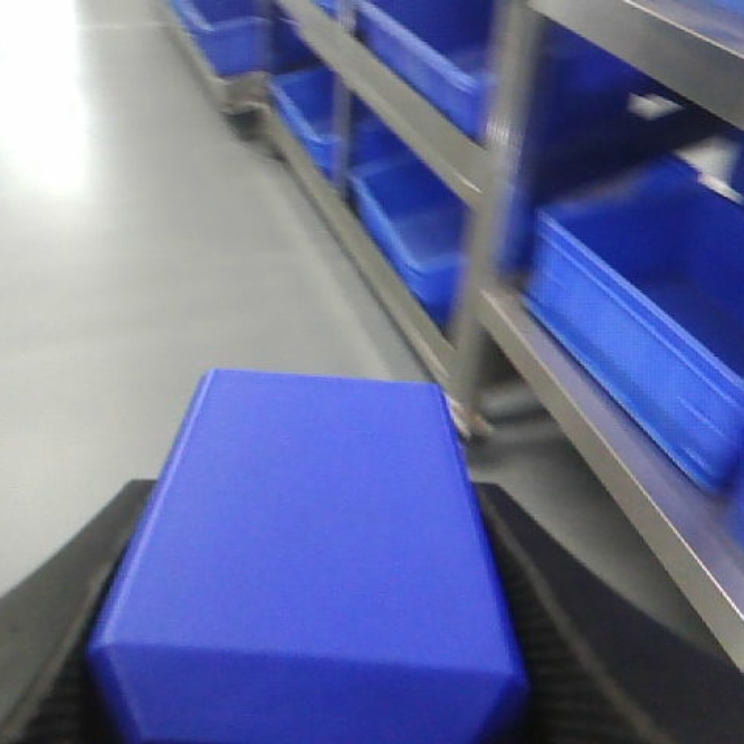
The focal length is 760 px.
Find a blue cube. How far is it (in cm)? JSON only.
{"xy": [307, 592], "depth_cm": 9.1}
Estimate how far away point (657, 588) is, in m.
1.26
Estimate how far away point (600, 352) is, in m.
1.07
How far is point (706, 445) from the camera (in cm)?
91.2
